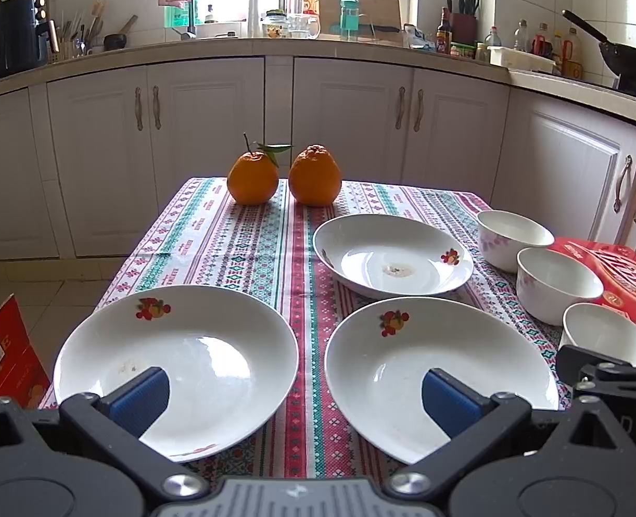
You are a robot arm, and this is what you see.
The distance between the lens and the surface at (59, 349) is 102.4 centimeters.
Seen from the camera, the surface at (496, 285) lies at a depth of 43.5 centimeters.
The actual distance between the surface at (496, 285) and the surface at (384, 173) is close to 92.0 centimeters.
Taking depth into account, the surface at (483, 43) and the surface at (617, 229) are 97.1 centimeters apart.
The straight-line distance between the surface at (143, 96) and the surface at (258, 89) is 37.0 centimeters.
